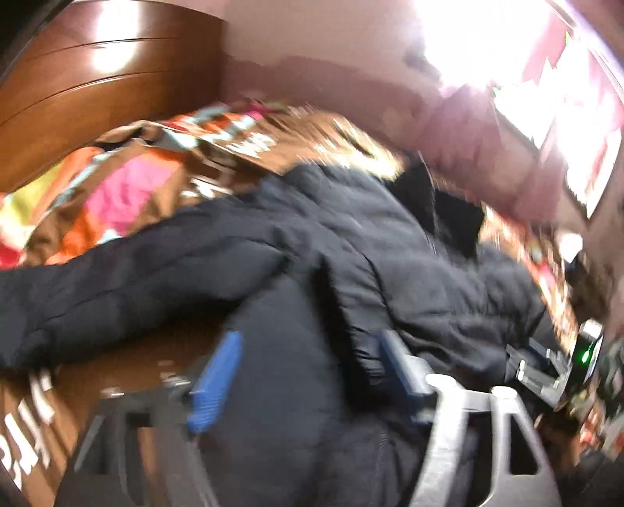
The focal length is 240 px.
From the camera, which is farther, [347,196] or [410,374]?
[347,196]

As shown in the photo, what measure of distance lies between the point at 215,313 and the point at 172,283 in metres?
0.037

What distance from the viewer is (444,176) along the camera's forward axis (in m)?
0.983

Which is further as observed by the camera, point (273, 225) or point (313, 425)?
point (273, 225)

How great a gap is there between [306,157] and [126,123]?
65.7 centimetres

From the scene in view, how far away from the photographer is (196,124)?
54.7 centimetres

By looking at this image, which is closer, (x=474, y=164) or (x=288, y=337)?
(x=288, y=337)

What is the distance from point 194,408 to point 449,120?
1.285m

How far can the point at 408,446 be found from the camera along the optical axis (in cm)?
11.5

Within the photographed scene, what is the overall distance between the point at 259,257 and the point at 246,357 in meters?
0.074

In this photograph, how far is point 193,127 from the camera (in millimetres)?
528

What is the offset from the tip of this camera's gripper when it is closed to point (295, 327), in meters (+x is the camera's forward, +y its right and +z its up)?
(0.022, -0.008, -0.001)

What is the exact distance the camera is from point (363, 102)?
37.83 inches

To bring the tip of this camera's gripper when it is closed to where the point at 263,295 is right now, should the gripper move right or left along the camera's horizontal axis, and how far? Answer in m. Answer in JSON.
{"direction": "left", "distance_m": 0.030}

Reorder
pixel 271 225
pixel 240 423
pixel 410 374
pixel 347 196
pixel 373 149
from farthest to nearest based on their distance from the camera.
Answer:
pixel 373 149, pixel 347 196, pixel 271 225, pixel 240 423, pixel 410 374

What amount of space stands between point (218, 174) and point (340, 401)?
1.315 feet

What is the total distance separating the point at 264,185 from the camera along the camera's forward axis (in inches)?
12.15

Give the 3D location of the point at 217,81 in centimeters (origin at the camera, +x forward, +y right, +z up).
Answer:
(92.1, -48.0, 102.1)

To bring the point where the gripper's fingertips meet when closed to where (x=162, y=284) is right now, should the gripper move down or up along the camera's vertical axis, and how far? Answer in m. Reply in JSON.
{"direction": "up", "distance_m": 0.026}

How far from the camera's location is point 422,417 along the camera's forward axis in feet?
0.210

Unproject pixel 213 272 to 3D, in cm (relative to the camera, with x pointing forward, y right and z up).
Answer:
(15.4, -6.3, 0.0)

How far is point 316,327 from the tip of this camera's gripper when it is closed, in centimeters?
3.0

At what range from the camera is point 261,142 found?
557mm

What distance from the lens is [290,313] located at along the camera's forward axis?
0.159 meters

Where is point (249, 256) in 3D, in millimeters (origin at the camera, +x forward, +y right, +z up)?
(171, -42, 12)

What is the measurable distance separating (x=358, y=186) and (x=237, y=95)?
1203 millimetres

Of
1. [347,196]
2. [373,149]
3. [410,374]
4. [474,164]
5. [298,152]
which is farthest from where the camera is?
[474,164]
